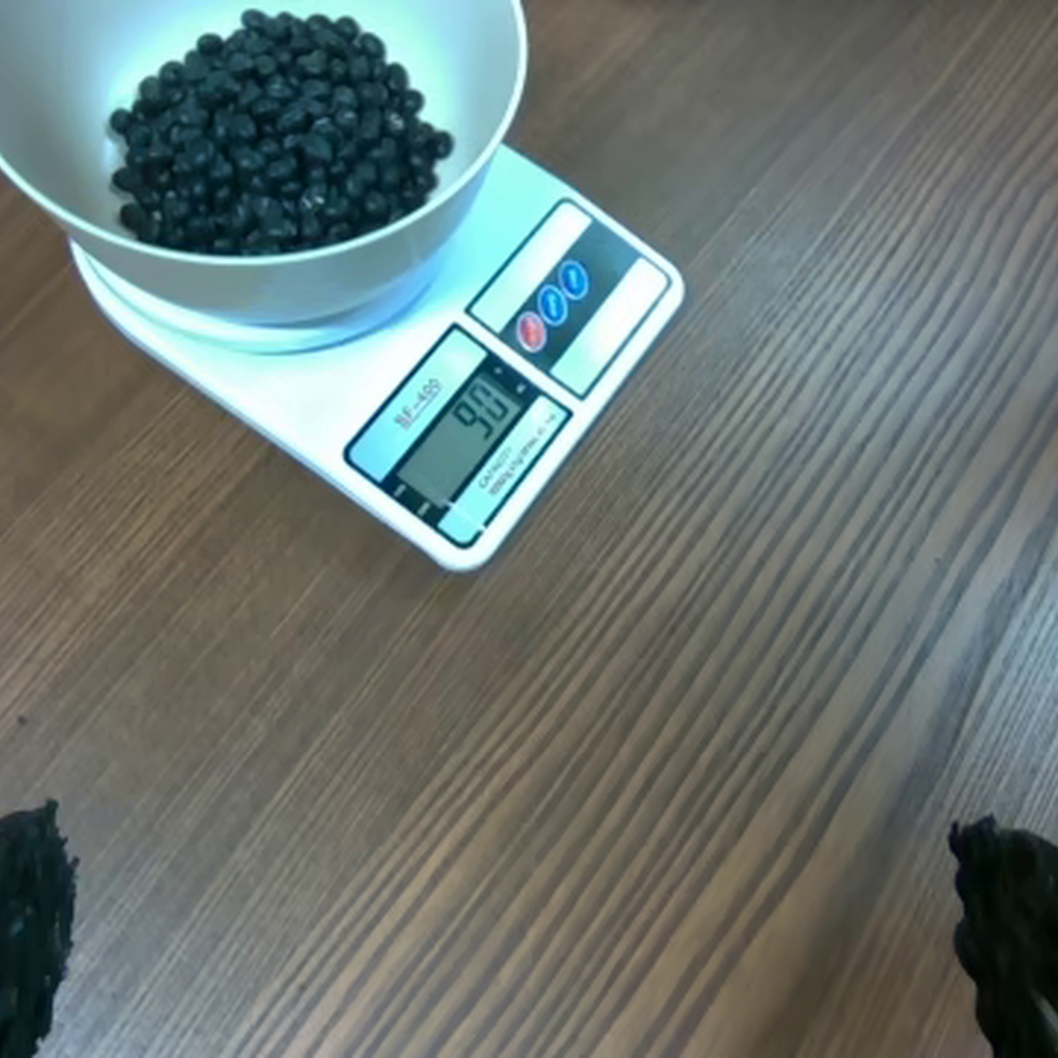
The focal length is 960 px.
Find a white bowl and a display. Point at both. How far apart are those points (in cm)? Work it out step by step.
White bowl: pixel (51, 57), depth ≈ 30.5 cm
Display: pixel (483, 412), depth ≈ 34.3 cm
Difference across the image ≈ 17.7 cm
Depth difference = 34.3 − 30.5 = 3.8 cm
Distance = √(difference across the image² + depth difference²) = √(17.7² + 3.8²) = 18.1 cm
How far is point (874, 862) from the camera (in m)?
0.33
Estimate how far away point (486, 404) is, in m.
0.34
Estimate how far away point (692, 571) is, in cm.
35.5
